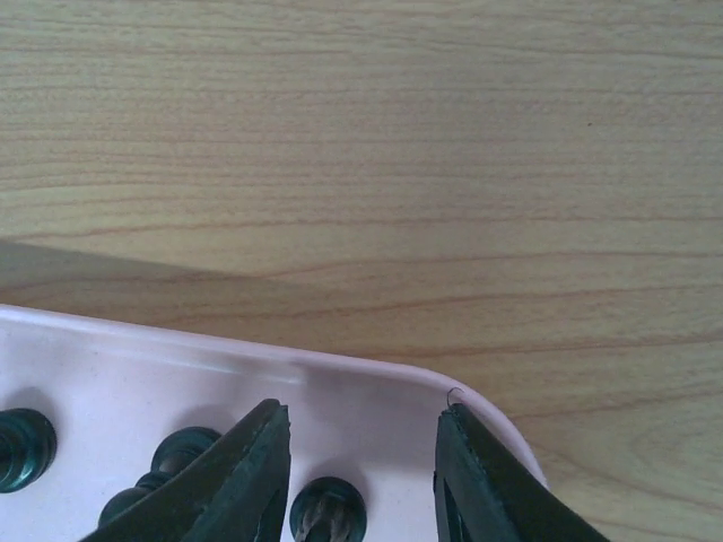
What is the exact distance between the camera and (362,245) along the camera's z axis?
0.111 metres

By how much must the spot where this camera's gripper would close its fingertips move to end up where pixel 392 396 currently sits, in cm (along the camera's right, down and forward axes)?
(0.6, -0.5, 0.6)

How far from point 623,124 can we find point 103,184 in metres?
0.135

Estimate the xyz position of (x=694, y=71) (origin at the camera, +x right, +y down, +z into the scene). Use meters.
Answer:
(0.081, -0.048, 0.107)

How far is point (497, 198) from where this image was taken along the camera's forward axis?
109 millimetres

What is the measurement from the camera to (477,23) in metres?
0.112

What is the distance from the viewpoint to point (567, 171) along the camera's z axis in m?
0.108

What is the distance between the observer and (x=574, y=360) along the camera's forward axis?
104 millimetres

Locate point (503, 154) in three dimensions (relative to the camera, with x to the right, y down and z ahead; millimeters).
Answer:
(35, -29, 109)

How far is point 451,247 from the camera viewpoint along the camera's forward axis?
0.356 ft

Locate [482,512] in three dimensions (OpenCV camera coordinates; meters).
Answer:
(0.019, 0.037, 0.068)

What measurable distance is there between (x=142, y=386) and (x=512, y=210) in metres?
0.101

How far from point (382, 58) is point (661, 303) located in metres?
0.091

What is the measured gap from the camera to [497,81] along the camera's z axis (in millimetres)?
111

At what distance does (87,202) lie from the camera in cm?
11.8

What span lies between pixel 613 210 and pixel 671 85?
1.35 inches

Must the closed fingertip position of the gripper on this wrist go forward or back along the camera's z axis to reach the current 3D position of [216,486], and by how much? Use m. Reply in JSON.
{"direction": "back", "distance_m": 0.036}

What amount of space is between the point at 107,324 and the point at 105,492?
0.137 feet

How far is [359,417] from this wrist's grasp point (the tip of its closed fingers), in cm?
0.7

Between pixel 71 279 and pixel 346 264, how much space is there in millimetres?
74

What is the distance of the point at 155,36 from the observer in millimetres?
120

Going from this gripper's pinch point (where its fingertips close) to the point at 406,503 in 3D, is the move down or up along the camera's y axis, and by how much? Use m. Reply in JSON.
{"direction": "down", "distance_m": 0.019}
